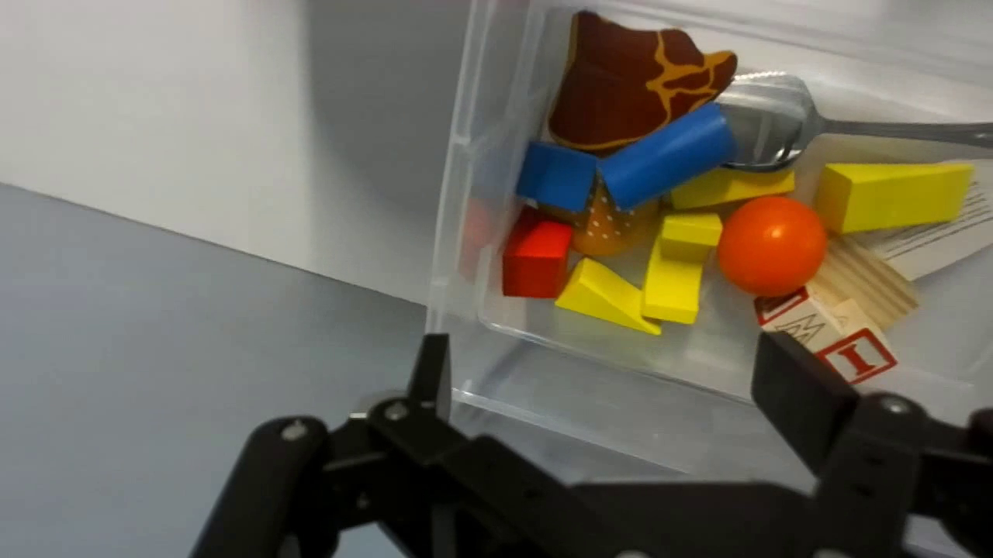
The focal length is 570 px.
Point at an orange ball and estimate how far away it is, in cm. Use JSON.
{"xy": [773, 237], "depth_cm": 27.7}
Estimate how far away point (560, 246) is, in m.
0.30
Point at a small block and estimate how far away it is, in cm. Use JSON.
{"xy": [598, 295], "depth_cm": 32.3}
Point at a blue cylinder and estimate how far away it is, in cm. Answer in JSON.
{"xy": [687, 148], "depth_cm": 26.0}
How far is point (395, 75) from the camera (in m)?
0.33
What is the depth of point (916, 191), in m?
0.28
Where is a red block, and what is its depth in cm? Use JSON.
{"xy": [536, 253], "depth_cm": 30.1}
